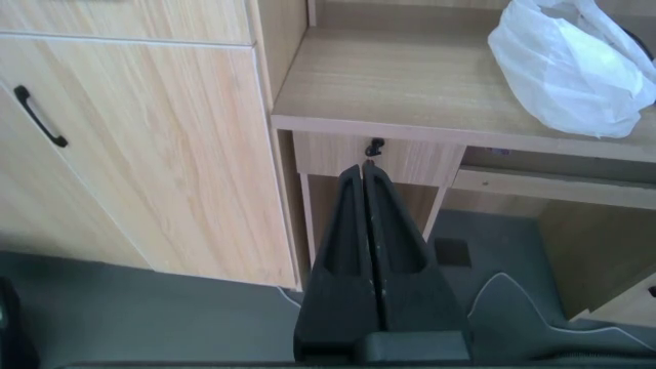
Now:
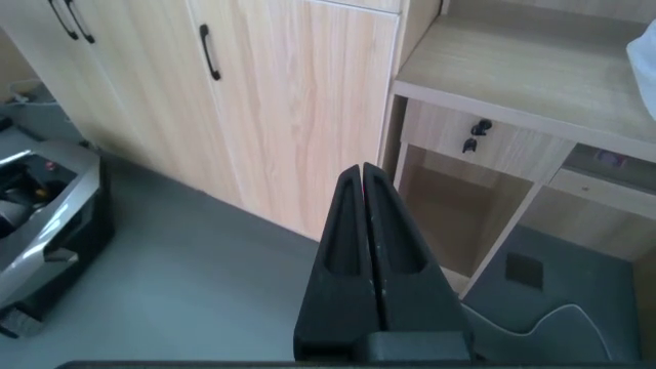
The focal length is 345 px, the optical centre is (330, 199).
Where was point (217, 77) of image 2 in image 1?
[63, 143]
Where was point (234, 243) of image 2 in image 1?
[150, 312]
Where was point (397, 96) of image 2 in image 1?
[279, 131]
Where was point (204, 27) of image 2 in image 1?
[21, 89]
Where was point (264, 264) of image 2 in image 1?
[192, 326]
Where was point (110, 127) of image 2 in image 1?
out of view
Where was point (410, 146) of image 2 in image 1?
[310, 175]
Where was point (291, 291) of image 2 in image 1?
[228, 347]
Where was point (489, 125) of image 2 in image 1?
[382, 143]
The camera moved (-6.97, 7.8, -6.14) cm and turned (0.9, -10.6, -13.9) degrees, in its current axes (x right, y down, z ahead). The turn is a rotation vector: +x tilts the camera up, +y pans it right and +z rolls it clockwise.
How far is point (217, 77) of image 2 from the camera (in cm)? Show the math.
Match in image 1: (63, 143)
Lens distortion: small
Without the rotation = (63, 143) rotated by (-0.9, 10.6, 13.9) degrees = (171, 106)
Shift in x = 171 - 217 = -46 px
Pixels from centre = 171 - 330 = -159 px
Depth = (focal length * move right - pixels from centre * move ahead) / shift = (345 * (-6.97) - (-159) * (-6.14)) / (-46) = (-2404.65 - 976.26) / (-46) = -3380.91 / (-46) = 73.5 cm
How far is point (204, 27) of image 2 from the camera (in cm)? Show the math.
Match in image 1: (21, 89)
Lens distortion: small
Without the rotation = (21, 89) rotated by (-0.9, 10.6, 13.9) degrees = (150, 53)
Shift in x = 150 - 204 = -54 px
Pixels from centre = 150 - 330 = -180 px
Depth = (focal length * move right - pixels from centre * move ahead) / shift = (345 * (-6.97) - (-180) * (-6.14)) / (-54) = (-2404.65 - 1105.2) / (-54) = -3509.85 / (-54) = 65.0 cm
